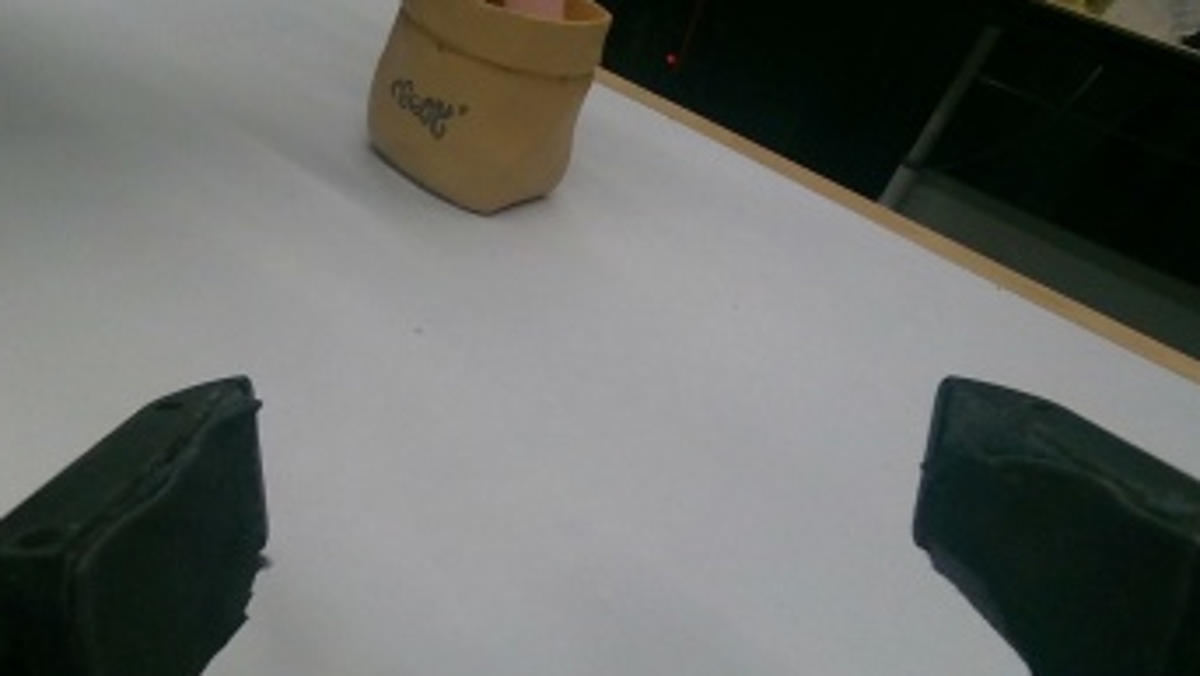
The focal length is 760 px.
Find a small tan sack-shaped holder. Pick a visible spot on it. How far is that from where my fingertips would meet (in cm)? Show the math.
Where the fingertips would meet: pixel (586, 404), depth ≈ 11.2 cm
Small tan sack-shaped holder: pixel (484, 75), depth ≈ 26.7 cm
Ahead = object depth − fingertip depth = 26.7 − 11.2 = 15.5 cm
Right of the fingertips ≈ -2.4 cm
Down from the fingertips ≈ -10.7 cm
Straight-line distance = √(ahead² + right² + down²) = √(15.5² + (-2.4)² + (-10.7)²) = 19.0 cm
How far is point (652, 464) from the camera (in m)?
0.212
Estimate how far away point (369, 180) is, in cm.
30.0
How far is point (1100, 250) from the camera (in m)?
1.430
